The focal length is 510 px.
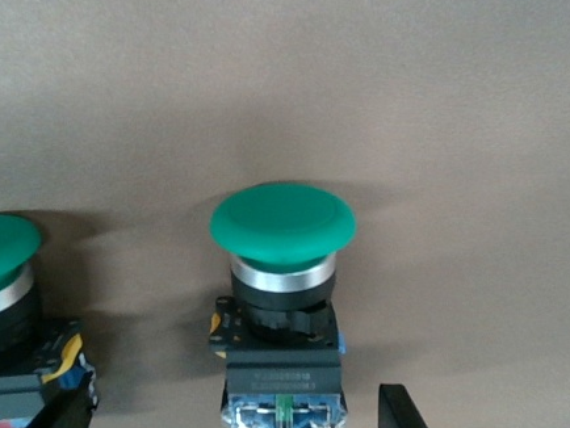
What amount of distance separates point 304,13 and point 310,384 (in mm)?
101

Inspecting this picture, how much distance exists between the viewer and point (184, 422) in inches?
7.26

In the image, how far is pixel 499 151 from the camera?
0.494 ft

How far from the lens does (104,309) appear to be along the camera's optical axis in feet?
0.55

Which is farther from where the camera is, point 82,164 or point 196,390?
point 196,390

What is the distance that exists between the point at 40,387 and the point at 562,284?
165 millimetres

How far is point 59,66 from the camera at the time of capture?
0.14 m

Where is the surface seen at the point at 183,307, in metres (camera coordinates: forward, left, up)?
(0.167, 0.034, -0.031)

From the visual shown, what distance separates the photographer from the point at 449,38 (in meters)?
0.14

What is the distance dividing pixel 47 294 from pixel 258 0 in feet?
0.37

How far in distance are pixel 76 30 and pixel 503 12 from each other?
0.11m

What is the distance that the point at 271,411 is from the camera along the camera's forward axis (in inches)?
5.74

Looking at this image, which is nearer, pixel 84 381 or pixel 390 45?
pixel 390 45

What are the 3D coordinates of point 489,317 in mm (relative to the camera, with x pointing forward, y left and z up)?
(172, -68, -34)

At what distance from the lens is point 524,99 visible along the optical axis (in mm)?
145

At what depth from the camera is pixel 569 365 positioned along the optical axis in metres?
0.18

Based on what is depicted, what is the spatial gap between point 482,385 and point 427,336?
0.099 feet

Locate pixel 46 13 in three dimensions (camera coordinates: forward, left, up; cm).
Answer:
(13.2, 6.3, 5.3)

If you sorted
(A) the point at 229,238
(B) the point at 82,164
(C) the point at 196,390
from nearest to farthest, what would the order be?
1. (A) the point at 229,238
2. (B) the point at 82,164
3. (C) the point at 196,390

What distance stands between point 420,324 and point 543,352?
0.04m

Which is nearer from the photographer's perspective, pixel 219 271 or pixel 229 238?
pixel 229 238

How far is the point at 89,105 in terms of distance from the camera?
0.463 feet

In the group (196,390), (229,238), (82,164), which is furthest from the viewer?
(196,390)
